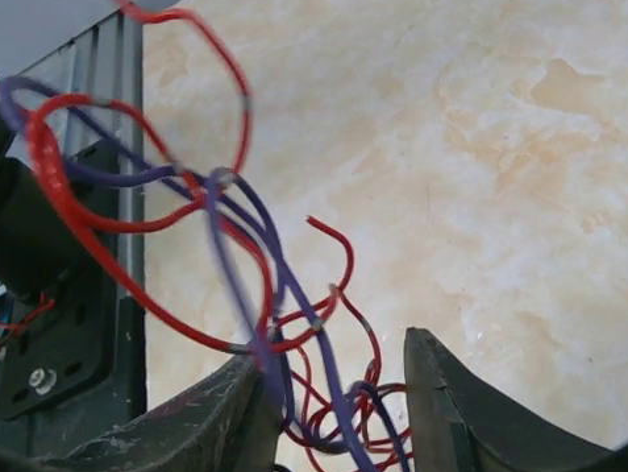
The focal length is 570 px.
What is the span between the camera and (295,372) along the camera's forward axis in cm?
24.0

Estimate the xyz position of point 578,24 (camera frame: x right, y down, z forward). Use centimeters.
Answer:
(13.3, -10.6, 27.9)

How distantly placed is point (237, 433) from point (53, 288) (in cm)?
29.0

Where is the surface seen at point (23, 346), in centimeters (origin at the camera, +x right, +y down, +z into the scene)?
(-16.5, 6.3, 33.6)

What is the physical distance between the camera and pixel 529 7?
0.997 feet

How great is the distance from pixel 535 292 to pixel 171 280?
19.6 centimetres

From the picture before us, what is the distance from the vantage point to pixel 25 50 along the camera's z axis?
1.938 ft

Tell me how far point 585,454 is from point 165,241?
30.3 cm

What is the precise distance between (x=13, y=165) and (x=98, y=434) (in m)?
0.149

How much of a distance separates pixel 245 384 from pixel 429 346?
43mm

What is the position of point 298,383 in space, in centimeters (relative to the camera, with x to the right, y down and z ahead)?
(-0.6, 6.2, 23.7)

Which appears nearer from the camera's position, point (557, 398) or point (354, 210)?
point (557, 398)

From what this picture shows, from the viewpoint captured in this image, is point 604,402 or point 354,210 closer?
point 604,402

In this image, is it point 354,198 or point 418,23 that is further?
point 418,23

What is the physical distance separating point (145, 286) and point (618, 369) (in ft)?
0.809

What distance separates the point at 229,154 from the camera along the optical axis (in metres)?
0.361

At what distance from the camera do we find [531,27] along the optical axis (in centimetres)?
29.5

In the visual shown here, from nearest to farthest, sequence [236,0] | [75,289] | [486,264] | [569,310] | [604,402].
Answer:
[604,402] → [569,310] → [486,264] → [75,289] → [236,0]

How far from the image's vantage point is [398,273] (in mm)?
249

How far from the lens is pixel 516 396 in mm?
194

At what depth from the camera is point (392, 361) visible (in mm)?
227

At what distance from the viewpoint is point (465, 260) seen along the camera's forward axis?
0.776 ft

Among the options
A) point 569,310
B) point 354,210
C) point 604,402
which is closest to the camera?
point 604,402
